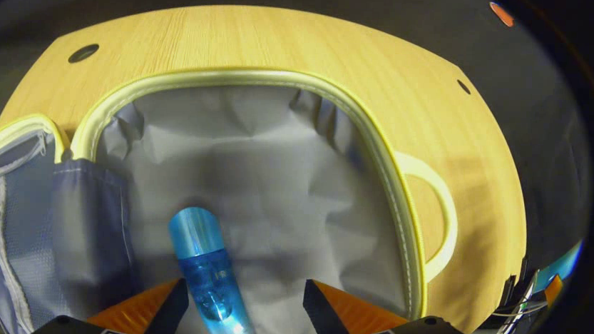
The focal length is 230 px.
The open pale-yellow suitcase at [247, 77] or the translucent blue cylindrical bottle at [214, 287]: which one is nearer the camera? the translucent blue cylindrical bottle
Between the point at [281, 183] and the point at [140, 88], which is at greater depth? the point at [281, 183]
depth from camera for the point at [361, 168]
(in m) 0.189 metres
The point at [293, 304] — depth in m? 0.164 metres
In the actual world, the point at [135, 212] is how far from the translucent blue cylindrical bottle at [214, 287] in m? 0.097 metres
